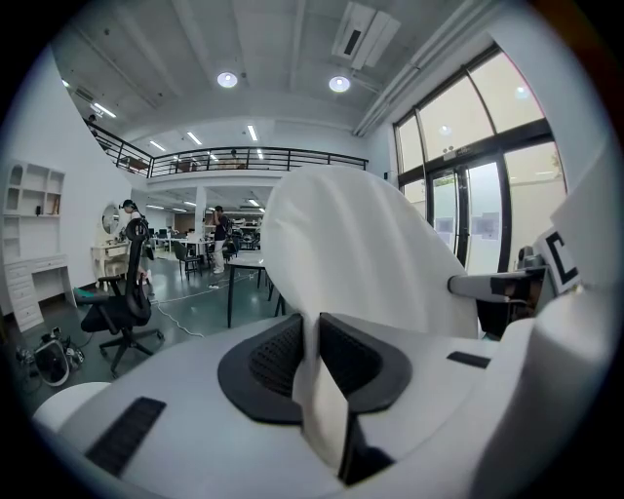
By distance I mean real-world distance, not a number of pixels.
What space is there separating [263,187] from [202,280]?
292.8cm

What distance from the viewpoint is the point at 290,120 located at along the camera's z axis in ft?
12.34

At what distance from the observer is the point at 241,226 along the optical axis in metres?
4.04

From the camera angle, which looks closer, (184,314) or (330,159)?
(184,314)

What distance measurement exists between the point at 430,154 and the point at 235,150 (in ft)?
17.04

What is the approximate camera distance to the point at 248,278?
2.96 meters

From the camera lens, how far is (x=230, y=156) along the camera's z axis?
3761 millimetres

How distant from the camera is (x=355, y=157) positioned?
4297 millimetres

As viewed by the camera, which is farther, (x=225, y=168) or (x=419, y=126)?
(x=225, y=168)

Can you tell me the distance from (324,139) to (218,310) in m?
5.34

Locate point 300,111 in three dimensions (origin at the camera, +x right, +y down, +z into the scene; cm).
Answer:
(-31.1, -422.8, 364.7)

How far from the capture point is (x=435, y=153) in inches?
88.52

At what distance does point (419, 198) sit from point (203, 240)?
16.839 feet

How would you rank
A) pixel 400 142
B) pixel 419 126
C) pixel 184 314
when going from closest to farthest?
pixel 184 314, pixel 419 126, pixel 400 142

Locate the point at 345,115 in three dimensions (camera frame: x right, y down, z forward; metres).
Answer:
(1.152, -4.320, 3.834)

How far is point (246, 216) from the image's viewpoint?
4.27 m

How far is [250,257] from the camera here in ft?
5.43
